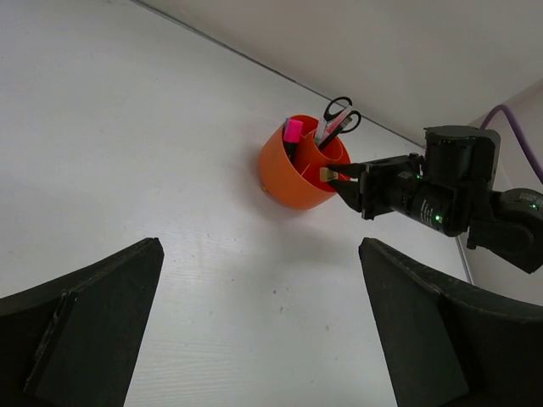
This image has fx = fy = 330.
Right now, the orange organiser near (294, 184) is 36.8 centimetres from the gripper tips.
